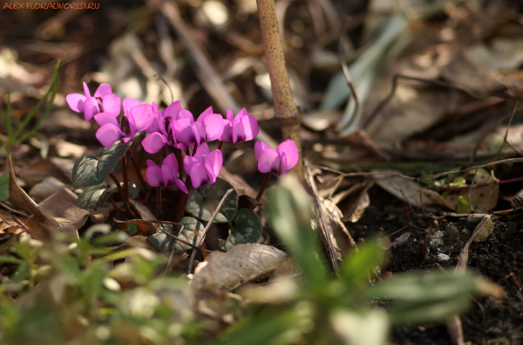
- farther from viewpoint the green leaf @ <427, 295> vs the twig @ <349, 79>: twig
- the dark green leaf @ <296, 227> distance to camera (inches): 10
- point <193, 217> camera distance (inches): 15
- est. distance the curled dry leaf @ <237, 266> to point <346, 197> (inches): 5
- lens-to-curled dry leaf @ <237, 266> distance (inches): 13
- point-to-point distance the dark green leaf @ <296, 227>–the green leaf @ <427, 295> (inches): 2
